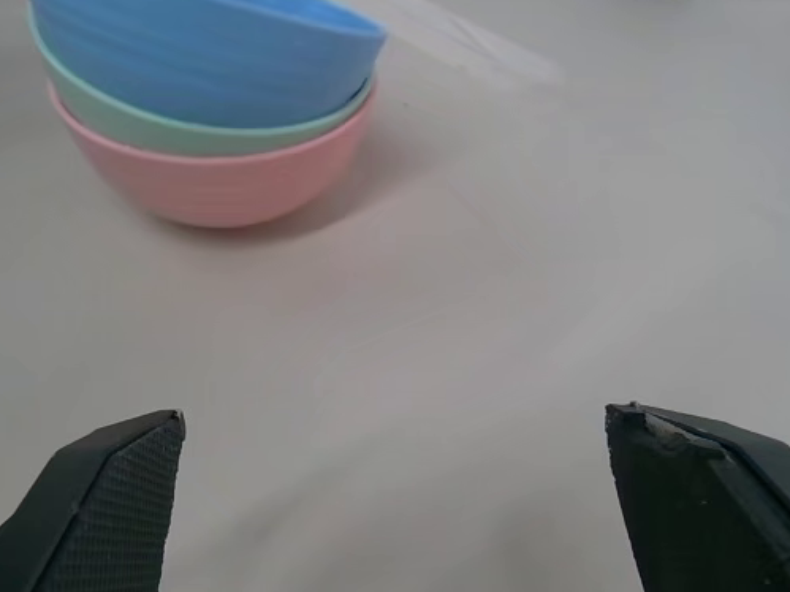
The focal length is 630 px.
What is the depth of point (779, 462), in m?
0.070
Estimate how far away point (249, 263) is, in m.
0.263
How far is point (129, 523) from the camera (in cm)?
7.7
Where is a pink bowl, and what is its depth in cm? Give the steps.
Location: (220, 190)
Endpoints: (86, 156), (351, 159)
Size in pixels = sqrt((351 - 86)**2 + (159 - 156)**2) = 265 px
Actual size ~ 10.3 cm
Depth = focal length * actual size / size in pixels = 630 * 10.3 / 265 = 24.5 cm
